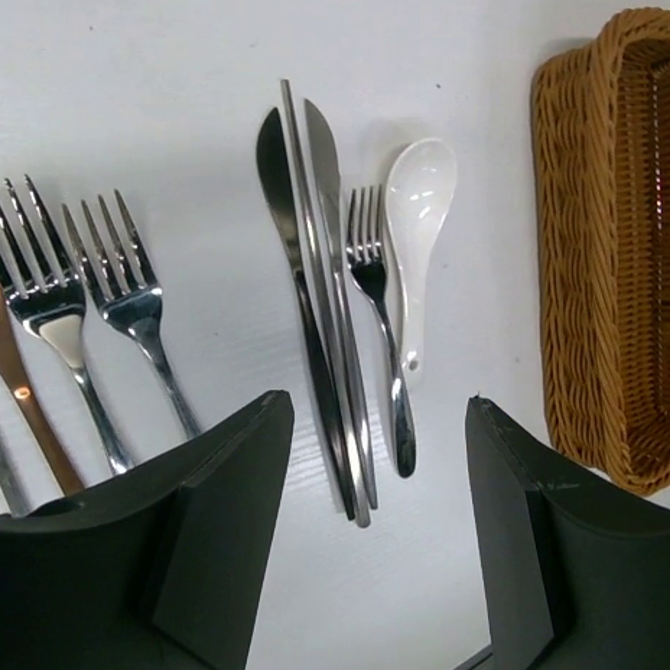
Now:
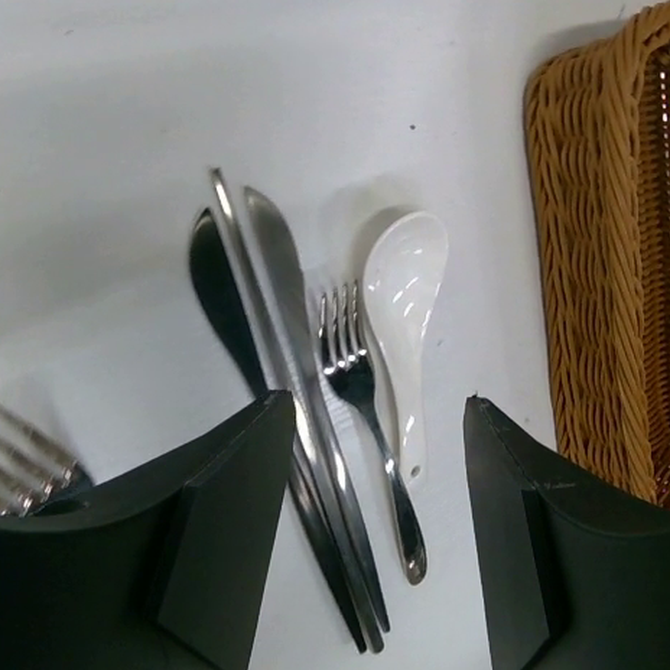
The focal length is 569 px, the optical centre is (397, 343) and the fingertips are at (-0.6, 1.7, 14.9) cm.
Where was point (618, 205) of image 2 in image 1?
[599, 162]
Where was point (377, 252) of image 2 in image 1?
[400, 163]
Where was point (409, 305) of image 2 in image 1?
[424, 209]
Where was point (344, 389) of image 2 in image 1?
[362, 279]
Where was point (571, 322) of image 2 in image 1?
[559, 271]
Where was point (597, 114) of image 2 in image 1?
[584, 88]
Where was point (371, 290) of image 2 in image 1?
[392, 192]
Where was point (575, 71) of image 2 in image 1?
[572, 59]
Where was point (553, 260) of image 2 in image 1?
[548, 217]
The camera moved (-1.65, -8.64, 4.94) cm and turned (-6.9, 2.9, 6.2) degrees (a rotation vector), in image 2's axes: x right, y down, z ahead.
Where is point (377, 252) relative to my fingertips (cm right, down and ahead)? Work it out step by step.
In image 1: (400, 163)
Lens distortion: small
With the camera's turn undone = (400, 163) rotated by (6.9, -2.9, -6.2) degrees = (346, 86)
Disparity in y = 86 − 252 = -166 px
Pixels from centre = 86 − 343 = -257 px
Depth = (focal length × move down − pixels from centre × move ahead) ÷ disparity = (569 × (-8.64) − (-257) × 4.94) ÷ (-166) = (-4916.16 − (-1269.58)) ÷ (-166) = -3646.58 ÷ (-166) = 22.0 cm
Right of the camera = (x − centre x) × depth ÷ focal length = (377 − 397) × 22.0 ÷ 569 = -0.8 cm
Down from the camera = (y − centre y) × depth ÷ focal length = (252 − 343) × 22.0 ÷ 569 = -3.5 cm
Offset = (right, down, depth) − fingertips = (-0.8, -3.5, 22.0) − (-0.6, 1.7, 14.9) = (-0.2, -5.2, 7.1) cm
Would closing now pinch that exact spot? no
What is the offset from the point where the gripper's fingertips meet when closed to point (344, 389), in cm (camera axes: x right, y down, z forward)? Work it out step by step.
In image 1: (362, 279)
Lens distortion: small
With the camera's turn undone = (362, 279) rotated by (6.9, -2.9, -6.2) degrees = (321, 214)
Disparity in y = 214 − 389 = -175 px
Pixels from centre = 214 − 343 = -129 px
Depth = (focal length × move down − pixels from centre × move ahead) ÷ disparity = (569 × (-8.64) − (-129) × 4.94) ÷ (-175) = (-4916.16 − (-637.26)) ÷ (-175) = -4278.9 ÷ (-175) = 24.5 cm
Right of the camera = (x − centre x) × depth ÷ focal length = (344 − 397) × 24.5 ÷ 569 = -2.3 cm
Down from the camera = (y − centre y) × depth ÷ focal length = (389 − 343) × 24.5 ÷ 569 = 2.0 cm
Offset = (right, down, depth) − fingertips = (-2.3, 2.0, 24.5) − (-0.6, 1.7, 14.9) = (-1.7, 0.3, 9.6) cm
Would closing now pinch that exact spot? no
